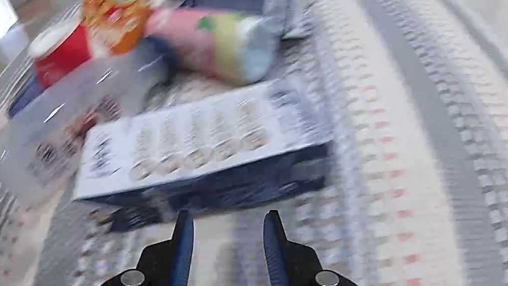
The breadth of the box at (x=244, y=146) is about 0.065 meters.
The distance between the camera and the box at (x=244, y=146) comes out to 0.154 meters.
